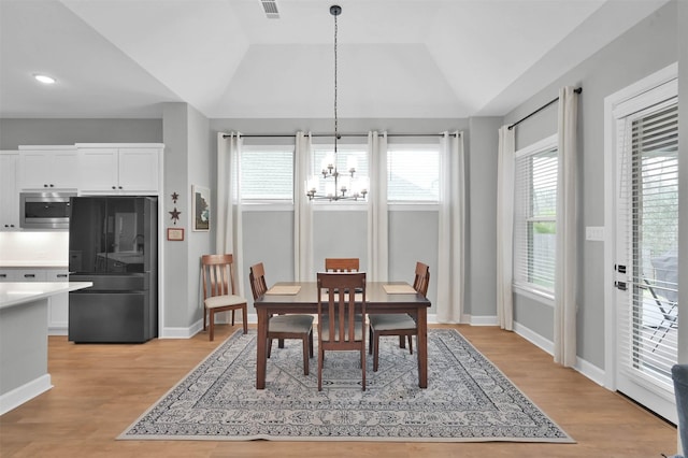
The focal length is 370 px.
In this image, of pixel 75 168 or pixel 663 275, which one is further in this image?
pixel 75 168

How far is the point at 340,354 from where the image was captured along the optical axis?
3.84 metres

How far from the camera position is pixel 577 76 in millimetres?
3447

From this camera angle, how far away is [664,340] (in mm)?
2523

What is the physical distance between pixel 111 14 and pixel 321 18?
2.01 meters

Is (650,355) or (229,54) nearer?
(650,355)

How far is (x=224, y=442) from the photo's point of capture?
2.29 metres

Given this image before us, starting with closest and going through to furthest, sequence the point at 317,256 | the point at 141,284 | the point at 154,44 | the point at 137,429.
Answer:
the point at 137,429 → the point at 154,44 → the point at 141,284 → the point at 317,256

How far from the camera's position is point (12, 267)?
171 inches

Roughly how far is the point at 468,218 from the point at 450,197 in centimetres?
39

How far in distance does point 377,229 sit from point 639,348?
3.05 metres

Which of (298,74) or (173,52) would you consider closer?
(173,52)

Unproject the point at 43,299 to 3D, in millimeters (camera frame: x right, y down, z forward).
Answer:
(-2467, 578, 3076)

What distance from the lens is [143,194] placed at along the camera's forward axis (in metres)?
4.51

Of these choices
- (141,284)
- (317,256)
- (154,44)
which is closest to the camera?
(154,44)

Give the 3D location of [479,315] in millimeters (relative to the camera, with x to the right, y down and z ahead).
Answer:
(1824, 1161, 5027)

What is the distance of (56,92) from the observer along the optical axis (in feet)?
13.6

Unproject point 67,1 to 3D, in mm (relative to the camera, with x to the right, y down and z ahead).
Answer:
(-1942, -1595, 2629)

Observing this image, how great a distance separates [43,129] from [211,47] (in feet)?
9.45

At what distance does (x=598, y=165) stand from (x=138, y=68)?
13.9 ft

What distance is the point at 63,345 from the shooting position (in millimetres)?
4215

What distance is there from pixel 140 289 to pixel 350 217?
275 centimetres

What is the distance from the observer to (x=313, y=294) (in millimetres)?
3377
